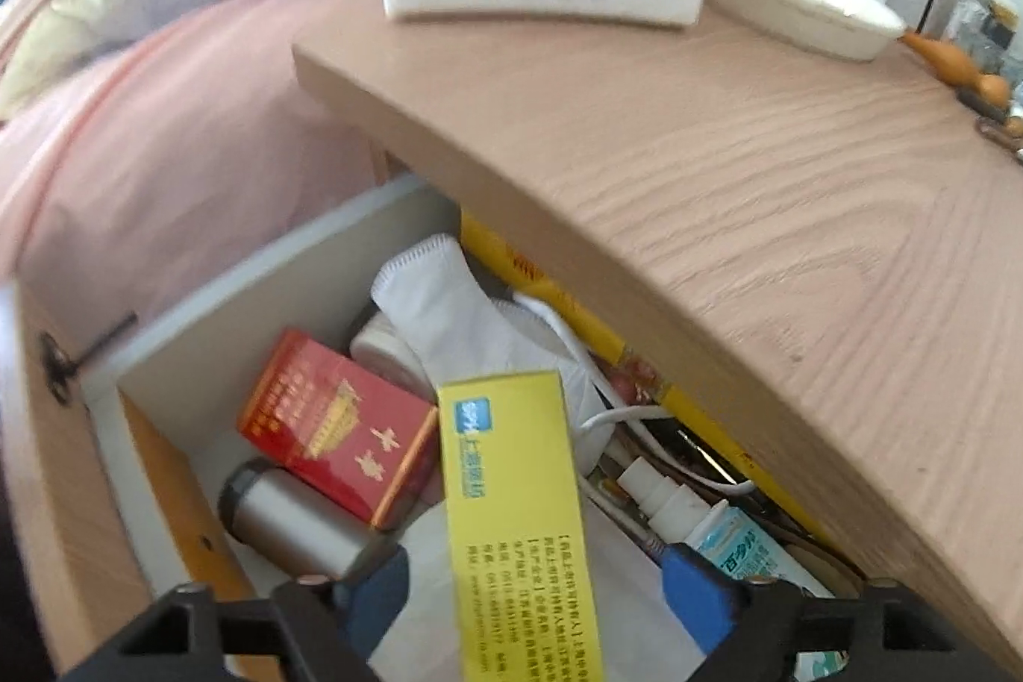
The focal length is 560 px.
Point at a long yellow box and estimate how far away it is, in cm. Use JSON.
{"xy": [516, 533], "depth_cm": 16.4}
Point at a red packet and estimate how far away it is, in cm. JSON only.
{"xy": [350, 433], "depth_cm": 21.5}
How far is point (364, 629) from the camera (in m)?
0.107
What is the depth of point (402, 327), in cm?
22.3
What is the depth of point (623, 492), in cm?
22.3
